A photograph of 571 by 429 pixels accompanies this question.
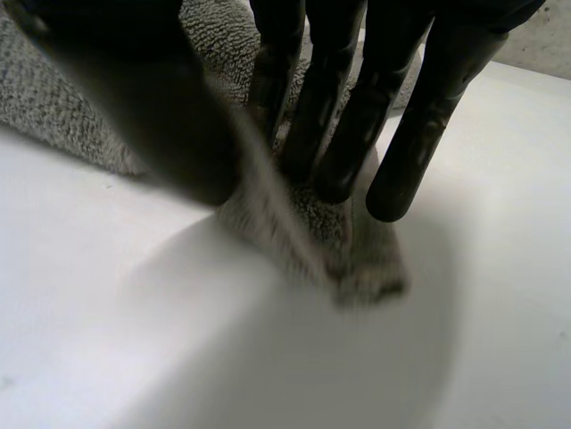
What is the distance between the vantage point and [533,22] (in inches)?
19.85

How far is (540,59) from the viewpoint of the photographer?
1.691 ft

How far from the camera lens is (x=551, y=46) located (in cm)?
50.3

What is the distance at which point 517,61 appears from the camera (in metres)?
0.53

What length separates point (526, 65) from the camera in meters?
0.53

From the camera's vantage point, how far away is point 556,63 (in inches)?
19.94
